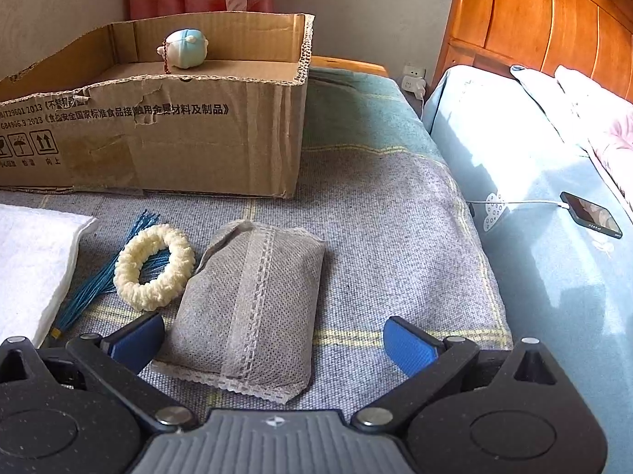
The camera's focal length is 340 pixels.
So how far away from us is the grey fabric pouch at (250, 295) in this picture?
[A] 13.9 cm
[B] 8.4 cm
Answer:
[A]
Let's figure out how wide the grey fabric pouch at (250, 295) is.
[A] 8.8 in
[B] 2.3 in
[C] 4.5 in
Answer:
[B]
